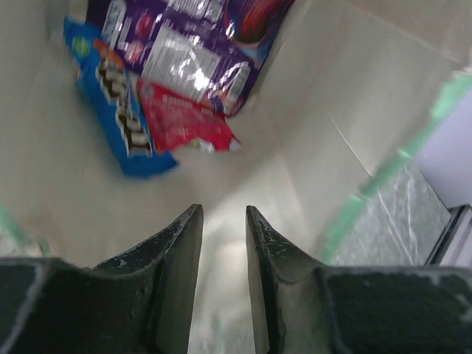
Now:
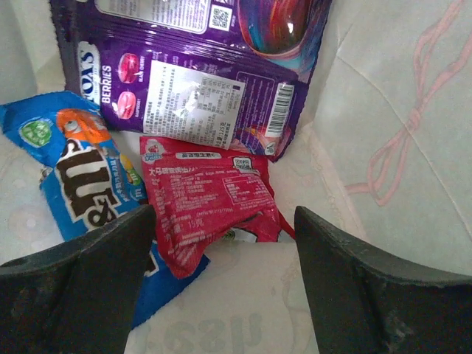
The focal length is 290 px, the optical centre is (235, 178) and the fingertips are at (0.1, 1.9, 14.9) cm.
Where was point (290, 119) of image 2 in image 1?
[244, 92]
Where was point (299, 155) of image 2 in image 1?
[246, 116]
